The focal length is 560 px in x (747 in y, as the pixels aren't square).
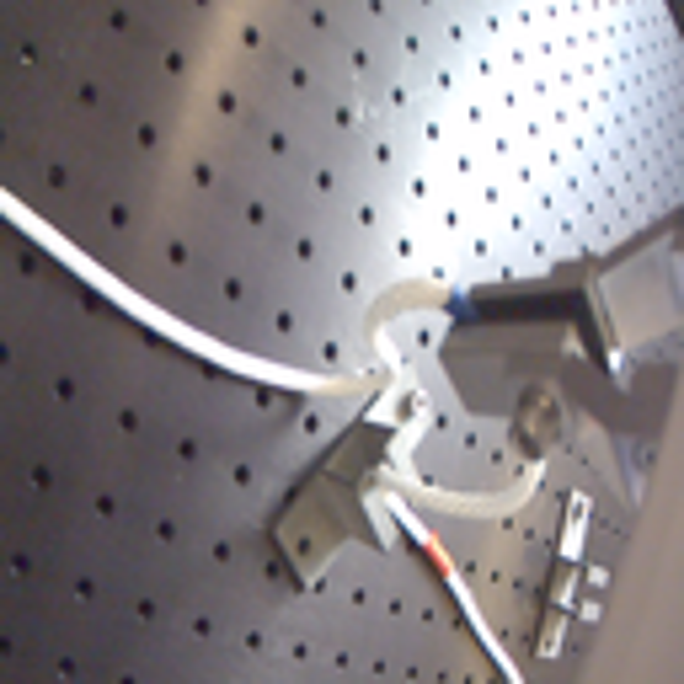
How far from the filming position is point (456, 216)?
283mm

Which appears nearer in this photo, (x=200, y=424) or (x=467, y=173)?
(x=200, y=424)

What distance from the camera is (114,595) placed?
0.19 m

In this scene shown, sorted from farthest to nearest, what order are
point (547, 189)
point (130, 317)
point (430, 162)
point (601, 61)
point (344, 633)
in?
point (601, 61), point (547, 189), point (430, 162), point (344, 633), point (130, 317)

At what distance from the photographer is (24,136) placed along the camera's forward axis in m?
0.16

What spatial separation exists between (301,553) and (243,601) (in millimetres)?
30

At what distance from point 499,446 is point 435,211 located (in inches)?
4.27

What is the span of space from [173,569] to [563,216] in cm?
28.0

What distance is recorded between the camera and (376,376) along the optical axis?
0.22 meters

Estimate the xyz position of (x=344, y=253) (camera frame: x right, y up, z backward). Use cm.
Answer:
(-0.1, 3.0, -24.2)

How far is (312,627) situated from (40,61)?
20.4 centimetres

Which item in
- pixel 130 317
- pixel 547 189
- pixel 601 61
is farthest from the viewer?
pixel 601 61

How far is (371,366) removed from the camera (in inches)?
9.94

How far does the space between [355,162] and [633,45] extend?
317 mm

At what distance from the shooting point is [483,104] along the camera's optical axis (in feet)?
0.96

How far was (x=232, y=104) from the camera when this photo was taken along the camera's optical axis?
0.22m

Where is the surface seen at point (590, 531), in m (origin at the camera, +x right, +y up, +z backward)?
(0.178, -0.102, -0.377)

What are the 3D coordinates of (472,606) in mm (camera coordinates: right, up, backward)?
(70, -108, -293)

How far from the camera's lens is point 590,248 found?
361mm

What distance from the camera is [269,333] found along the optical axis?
0.729ft

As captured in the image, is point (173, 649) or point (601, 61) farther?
point (601, 61)

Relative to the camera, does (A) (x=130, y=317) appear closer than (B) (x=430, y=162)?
Yes

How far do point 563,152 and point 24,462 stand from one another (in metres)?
0.33
